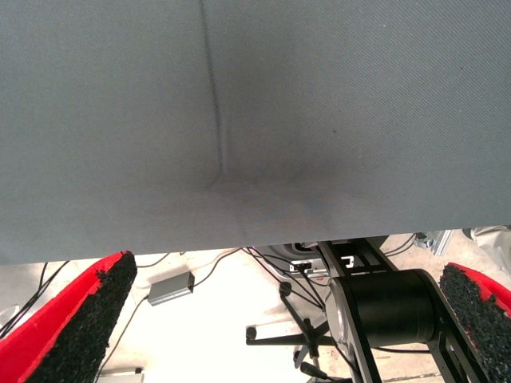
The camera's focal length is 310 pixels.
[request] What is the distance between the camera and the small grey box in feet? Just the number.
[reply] 4.6
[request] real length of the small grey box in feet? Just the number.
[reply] 0.7
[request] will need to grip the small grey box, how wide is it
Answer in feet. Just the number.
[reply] 0.3
